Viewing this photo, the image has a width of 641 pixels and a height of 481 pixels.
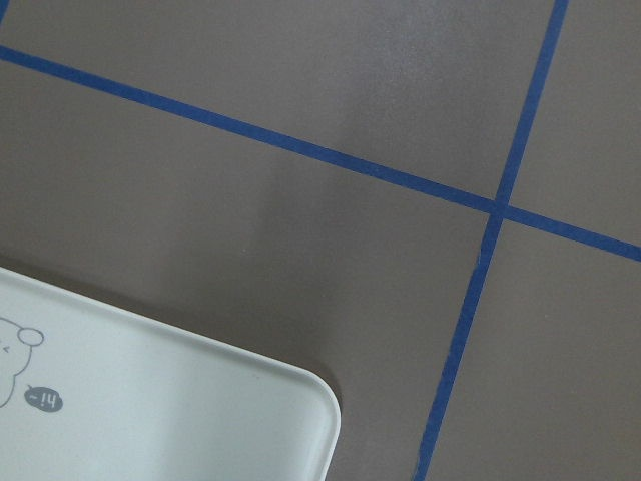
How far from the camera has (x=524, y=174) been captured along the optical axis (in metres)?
0.334

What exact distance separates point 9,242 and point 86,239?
0.057 m

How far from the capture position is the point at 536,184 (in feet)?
1.094

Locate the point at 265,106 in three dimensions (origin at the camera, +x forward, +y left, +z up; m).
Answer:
(0.339, 0.040, 0.097)

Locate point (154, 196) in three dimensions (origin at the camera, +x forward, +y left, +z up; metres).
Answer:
(0.337, 0.121, 0.031)

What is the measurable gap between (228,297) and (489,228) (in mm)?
194

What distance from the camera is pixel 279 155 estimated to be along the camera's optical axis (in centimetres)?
33.7

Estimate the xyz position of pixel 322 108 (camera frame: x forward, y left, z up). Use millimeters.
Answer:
(339, -1, 95)

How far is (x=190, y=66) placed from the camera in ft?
1.121

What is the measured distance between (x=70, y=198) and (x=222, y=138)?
0.393 feet

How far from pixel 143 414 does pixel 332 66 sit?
0.284 metres

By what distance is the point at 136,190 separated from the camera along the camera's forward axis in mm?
337

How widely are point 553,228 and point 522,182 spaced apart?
4.0 cm

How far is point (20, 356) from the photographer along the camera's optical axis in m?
0.329

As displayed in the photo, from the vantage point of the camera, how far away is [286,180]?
1.103 ft

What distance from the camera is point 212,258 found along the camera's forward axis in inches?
13.15

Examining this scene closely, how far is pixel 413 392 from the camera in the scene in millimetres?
327

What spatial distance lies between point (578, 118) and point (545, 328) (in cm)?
15.4
